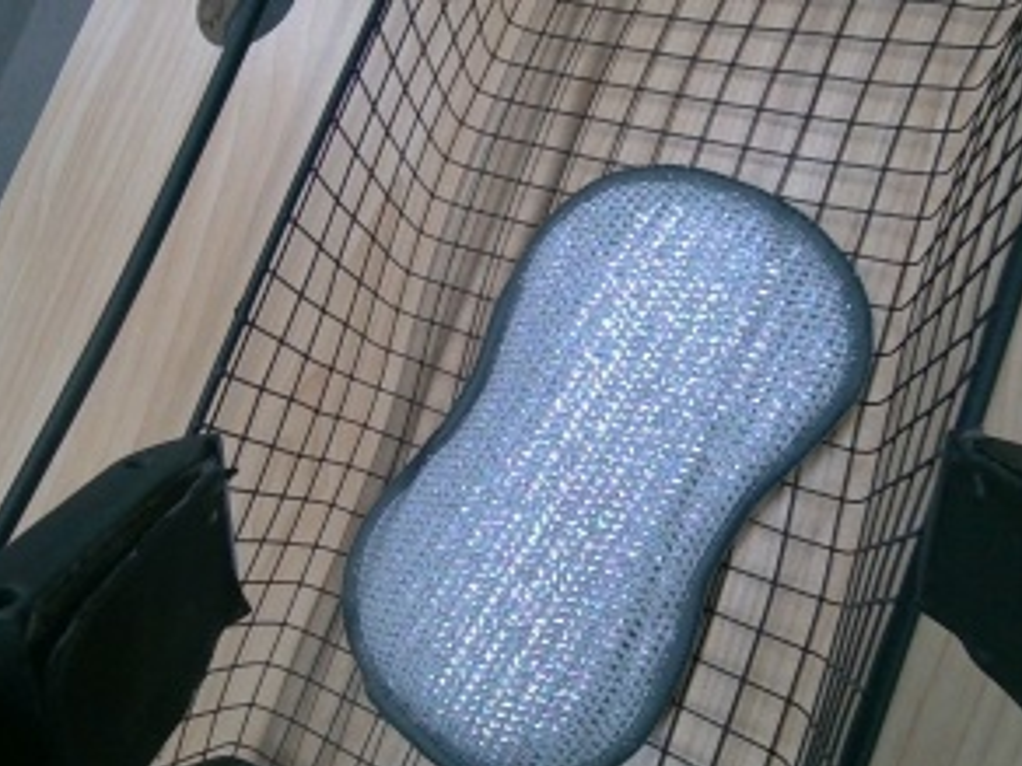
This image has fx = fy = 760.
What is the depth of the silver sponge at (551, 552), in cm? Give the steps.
Actual size ≈ 17.0 cm
Edge pixels: (429, 753), (769, 198)
Apparent size = √((769 − 429)² + (753 − 198)²) = 651 px
Distance from the camera = focal length × actual size ÷ apparent size = 760 × 17.0 ÷ 651 = 19.8 cm
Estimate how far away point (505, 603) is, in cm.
19.7
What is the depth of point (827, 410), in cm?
18.9
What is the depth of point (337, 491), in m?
0.246
